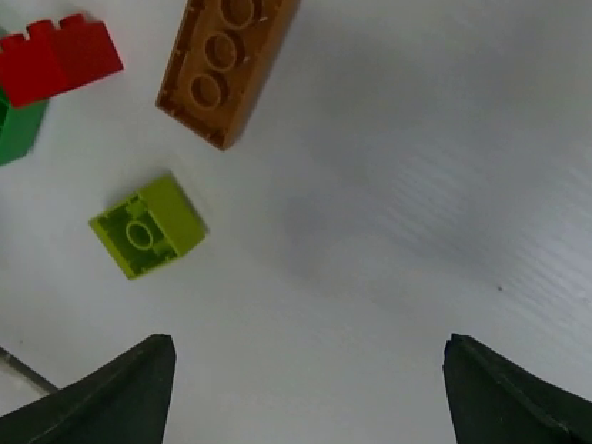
Prompt: Which direction, right or left from the camera's perspective, does the orange-brown brick located at [228, 40] travel if someone pushes it directly toward the red brick located at [59, 57]? Return JSON.
Response: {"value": "left"}

Prompt: Which direction should the orange-brown brick located at [228, 40] be nudged, left or right, to bring it sideways toward the red brick located at [59, 57] in the picture? Return JSON.
Response: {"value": "left"}

Prompt: With y pointing up, when moving the mouse from the single lime brick located at [147, 226] to the red brick located at [59, 57], is the vertical offset positive or negative? Return JSON.
Response: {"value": "positive"}

